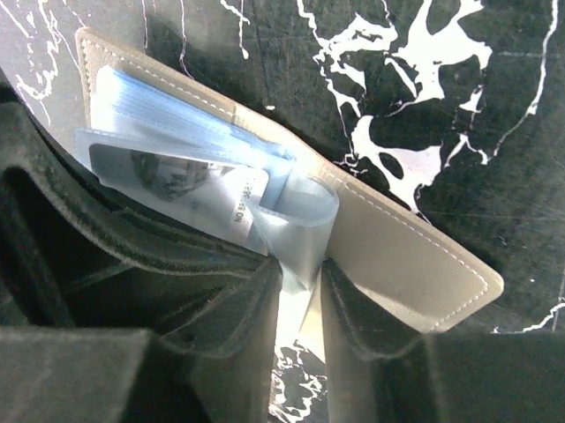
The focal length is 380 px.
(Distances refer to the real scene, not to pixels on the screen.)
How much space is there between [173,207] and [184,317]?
38mm

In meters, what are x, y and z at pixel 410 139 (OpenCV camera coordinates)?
(0.036, -0.020, 0.106)

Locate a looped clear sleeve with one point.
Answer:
(304, 216)

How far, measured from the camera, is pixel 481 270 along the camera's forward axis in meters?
0.116

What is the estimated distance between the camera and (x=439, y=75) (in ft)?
0.303

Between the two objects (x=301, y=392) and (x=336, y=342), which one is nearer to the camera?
(x=336, y=342)

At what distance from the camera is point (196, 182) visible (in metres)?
0.128

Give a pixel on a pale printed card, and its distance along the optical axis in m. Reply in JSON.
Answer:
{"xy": [184, 189], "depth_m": 0.129}

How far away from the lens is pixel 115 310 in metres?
0.112

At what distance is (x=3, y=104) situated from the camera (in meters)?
0.080

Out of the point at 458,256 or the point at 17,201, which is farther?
the point at 458,256

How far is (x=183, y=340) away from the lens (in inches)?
2.76

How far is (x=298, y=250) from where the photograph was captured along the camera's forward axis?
13.0cm

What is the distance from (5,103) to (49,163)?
0.014 m

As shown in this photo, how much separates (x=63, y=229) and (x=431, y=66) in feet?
0.314

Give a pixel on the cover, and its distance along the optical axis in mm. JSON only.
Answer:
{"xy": [405, 256], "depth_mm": 128}

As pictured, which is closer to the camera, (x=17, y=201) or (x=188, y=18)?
(x=17, y=201)

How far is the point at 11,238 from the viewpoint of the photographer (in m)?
0.080

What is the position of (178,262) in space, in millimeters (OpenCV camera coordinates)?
(-30, 15, 112)

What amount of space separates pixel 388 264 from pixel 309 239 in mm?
31
